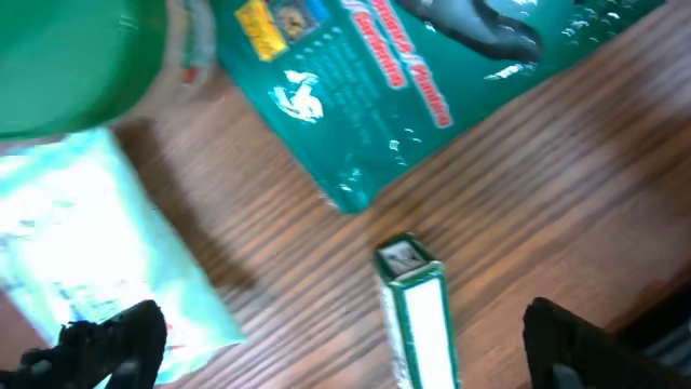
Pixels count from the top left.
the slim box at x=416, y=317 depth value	0.170 m.
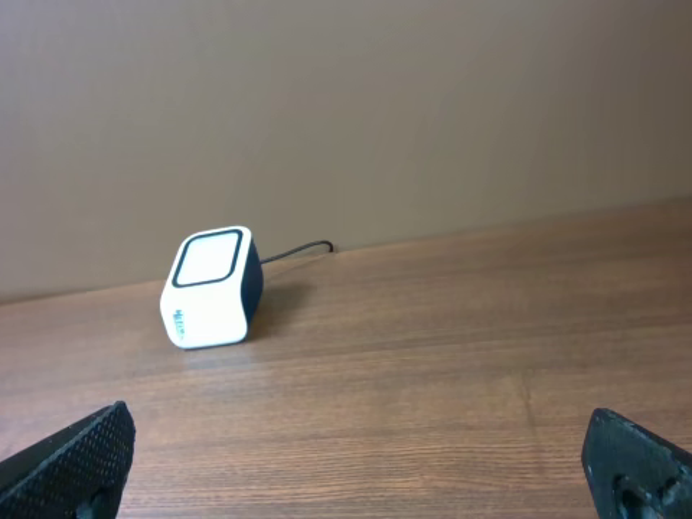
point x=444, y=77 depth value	0.529 m.
